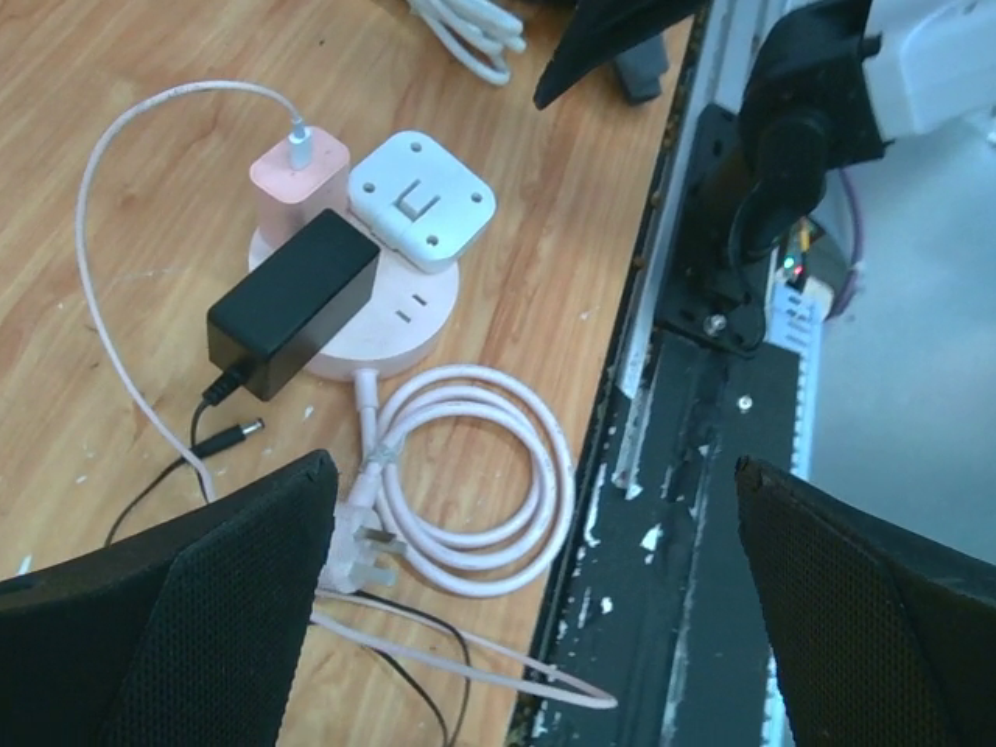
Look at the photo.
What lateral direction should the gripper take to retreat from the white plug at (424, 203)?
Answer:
right
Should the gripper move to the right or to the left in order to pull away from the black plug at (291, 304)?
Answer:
right
